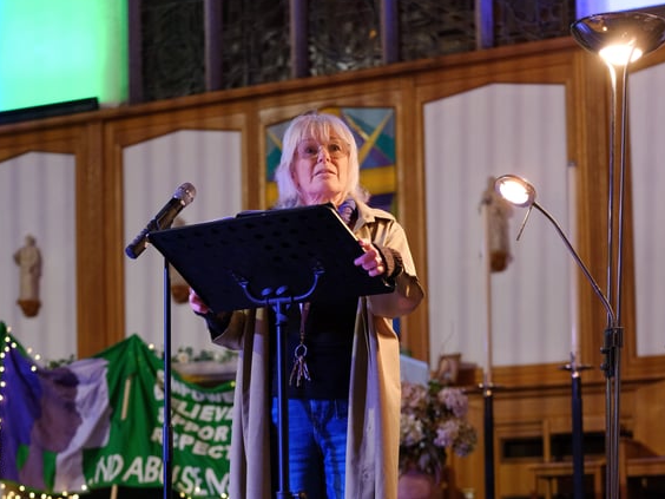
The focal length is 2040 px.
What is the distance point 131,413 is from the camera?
339 inches

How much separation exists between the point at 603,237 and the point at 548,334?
54cm

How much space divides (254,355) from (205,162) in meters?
6.09

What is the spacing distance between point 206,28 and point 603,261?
3.06m

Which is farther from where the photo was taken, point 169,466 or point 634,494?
point 634,494

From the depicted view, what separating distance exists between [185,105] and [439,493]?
368 cm

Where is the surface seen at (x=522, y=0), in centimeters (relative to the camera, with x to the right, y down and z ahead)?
(96, -125, 1026)

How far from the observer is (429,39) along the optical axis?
10505 millimetres

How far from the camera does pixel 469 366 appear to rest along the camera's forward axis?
966 cm

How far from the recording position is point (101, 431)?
8661mm

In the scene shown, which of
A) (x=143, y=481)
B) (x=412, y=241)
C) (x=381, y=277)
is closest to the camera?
(x=381, y=277)

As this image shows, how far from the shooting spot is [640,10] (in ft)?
31.4

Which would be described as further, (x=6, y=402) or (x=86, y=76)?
(x=86, y=76)

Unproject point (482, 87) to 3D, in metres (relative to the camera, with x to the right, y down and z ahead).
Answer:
(0.73, -0.79, 9.93)

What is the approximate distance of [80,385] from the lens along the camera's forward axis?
8828 mm

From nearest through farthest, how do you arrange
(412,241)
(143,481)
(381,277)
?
(381,277), (143,481), (412,241)

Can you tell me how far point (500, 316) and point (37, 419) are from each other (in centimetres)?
232

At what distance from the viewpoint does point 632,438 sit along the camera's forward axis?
29.6 feet

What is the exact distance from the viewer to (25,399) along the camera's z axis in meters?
8.69

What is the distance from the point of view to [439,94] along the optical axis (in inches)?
397

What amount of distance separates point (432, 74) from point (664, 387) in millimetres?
2115

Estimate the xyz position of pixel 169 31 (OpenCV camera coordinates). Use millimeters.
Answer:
(-925, -1236, 11522)

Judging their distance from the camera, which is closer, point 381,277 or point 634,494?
point 381,277
